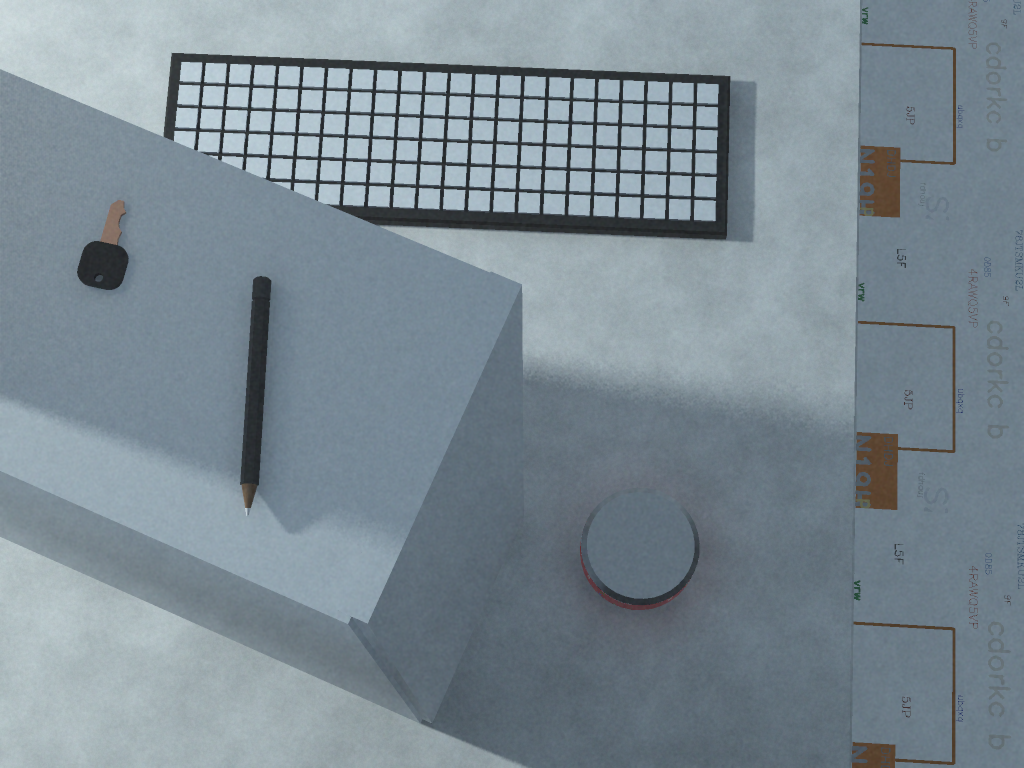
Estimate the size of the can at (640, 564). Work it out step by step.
Actual size: about 8.7 cm
Opposite edges: (640, 488), (640, 609)
Apparent size = 609 - 488 = 121 px
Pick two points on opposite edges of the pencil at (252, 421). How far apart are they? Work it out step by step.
Actual size: about 10.6 cm
Opposite edges: (247, 515), (262, 276)
Apparent size = sqrt((262 - 247)^2 + (515 - 276)^2) = 239 px
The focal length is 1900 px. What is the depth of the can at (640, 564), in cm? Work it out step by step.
Depth = focal length * actual size / apparent size = 1900 * 8.7 / 121 = 136.6 cm
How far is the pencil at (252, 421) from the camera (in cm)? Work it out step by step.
Depth = focal length * actual size / apparent size = 1900 * 10.6 / 239 = 84.3 cm
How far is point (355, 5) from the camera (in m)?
1.50
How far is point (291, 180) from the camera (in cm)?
144.9
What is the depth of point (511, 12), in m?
1.50
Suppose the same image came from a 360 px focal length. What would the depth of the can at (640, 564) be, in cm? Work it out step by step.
Depth = focal length * actual size / apparent size = 360 * 8.7 / 121 = 25.9 cm
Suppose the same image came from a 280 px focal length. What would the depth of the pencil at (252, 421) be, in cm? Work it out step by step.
Depth = focal length * actual size / apparent size = 280 * 10.6 / 239 = 12.4 cm
